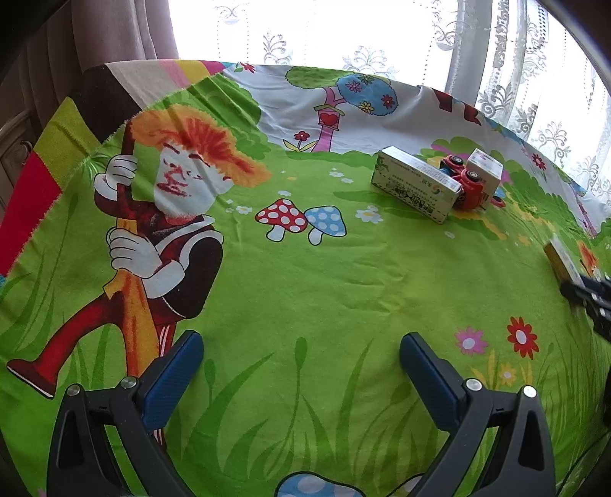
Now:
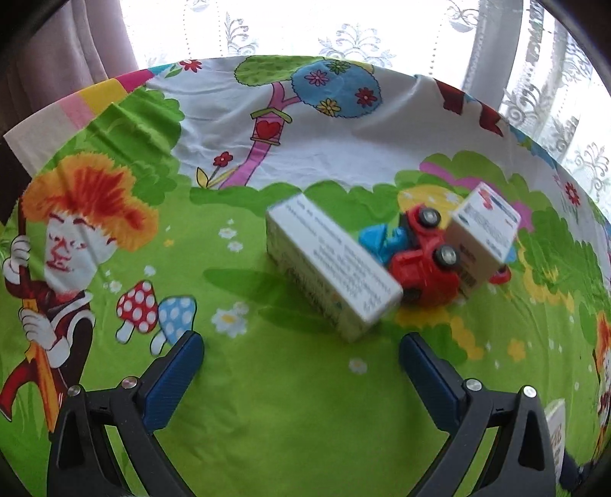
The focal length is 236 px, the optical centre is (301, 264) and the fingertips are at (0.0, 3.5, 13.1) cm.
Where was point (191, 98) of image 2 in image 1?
[258, 92]
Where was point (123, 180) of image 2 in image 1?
[227, 137]
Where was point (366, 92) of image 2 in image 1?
[388, 98]
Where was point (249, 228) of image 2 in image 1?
[351, 172]
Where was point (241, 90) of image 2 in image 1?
[297, 90]
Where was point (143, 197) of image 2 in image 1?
[246, 152]
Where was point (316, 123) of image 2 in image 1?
[359, 118]
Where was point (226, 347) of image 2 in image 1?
[375, 229]
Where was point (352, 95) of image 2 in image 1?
[379, 99]
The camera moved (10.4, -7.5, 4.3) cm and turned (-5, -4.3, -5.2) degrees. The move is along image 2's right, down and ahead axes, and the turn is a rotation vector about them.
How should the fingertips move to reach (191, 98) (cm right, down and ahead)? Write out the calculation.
Same point in image 1: (258, 92)
Lens distortion: too large to triangulate
Depth ≈ 19.2 cm
Right of the camera ≈ -12.1 cm
Down from the camera ≈ -18.2 cm
From the fingertips = (right, down, depth) - fingertips = (-12.1, -18.2, 19.2) - (0.0, 3.5, 13.1) = (-12.1, -21.7, 6.1) cm
Between the fingers? no
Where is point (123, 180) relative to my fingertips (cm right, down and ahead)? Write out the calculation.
Same point in image 1: (227, 137)
Lens distortion: too large to triangulate
Depth ≈ 14.7 cm
Right of the camera ≈ -14.9 cm
Down from the camera ≈ -7.0 cm
From the fingertips = (right, down, depth) - fingertips = (-14.9, -7.0, 14.7) - (0.0, 3.5, 13.1) = (-14.9, -10.5, 1.6) cm
Between the fingers? no
